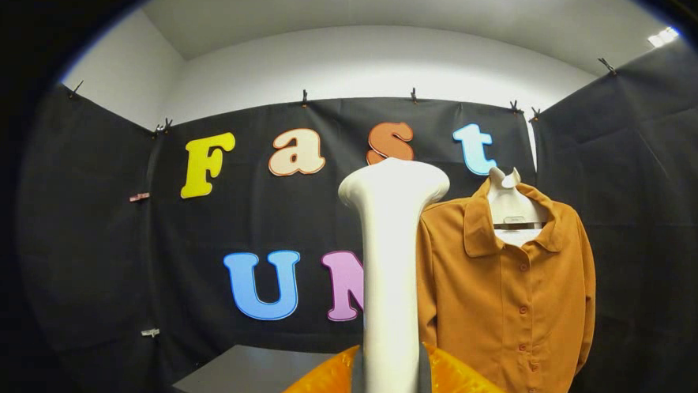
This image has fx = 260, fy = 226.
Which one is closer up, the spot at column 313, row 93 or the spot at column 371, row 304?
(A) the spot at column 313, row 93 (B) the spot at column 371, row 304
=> B
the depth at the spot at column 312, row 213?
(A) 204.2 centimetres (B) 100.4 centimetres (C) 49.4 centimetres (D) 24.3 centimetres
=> B
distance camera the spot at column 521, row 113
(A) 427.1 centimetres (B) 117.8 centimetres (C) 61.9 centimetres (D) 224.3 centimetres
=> B
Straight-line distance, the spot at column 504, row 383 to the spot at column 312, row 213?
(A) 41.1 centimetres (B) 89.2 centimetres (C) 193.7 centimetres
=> B
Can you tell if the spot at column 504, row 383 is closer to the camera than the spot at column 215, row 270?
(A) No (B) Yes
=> B
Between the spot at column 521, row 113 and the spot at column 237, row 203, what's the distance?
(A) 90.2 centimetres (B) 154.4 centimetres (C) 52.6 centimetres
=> B
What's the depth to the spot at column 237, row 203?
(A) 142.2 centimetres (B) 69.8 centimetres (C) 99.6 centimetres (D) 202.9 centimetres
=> C
